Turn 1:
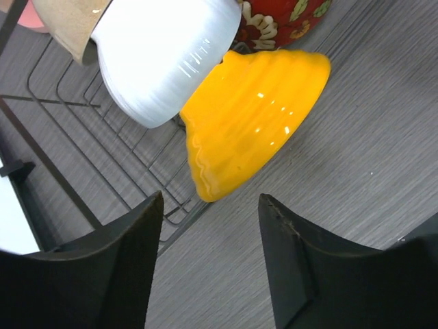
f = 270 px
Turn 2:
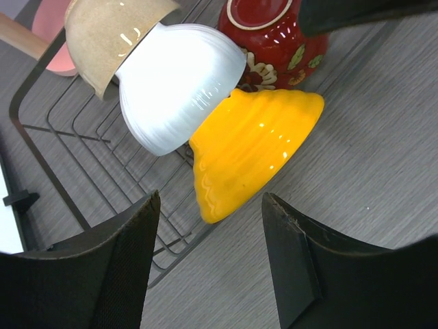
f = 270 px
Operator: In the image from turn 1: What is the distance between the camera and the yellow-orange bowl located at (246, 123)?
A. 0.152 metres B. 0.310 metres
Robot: A
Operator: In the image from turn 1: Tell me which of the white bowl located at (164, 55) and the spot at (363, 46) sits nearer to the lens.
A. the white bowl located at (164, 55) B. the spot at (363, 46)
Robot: A
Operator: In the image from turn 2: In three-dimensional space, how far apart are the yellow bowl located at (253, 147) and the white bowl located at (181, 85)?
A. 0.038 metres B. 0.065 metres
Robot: B
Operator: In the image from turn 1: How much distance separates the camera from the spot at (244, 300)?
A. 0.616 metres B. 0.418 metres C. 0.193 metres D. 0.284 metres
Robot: D
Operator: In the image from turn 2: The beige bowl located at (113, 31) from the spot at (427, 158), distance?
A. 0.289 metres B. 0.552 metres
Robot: A
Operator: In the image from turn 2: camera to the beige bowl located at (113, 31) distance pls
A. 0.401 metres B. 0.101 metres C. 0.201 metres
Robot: C
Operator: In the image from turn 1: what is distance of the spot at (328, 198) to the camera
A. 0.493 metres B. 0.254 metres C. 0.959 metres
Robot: B
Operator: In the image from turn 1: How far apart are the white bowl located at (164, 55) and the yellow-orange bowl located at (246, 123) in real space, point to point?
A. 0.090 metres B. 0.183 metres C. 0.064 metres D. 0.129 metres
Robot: C
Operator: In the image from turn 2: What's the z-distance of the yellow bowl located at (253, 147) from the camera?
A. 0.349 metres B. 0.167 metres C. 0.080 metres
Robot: B
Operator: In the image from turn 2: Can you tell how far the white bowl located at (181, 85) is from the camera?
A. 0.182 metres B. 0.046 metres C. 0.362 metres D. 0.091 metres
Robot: A
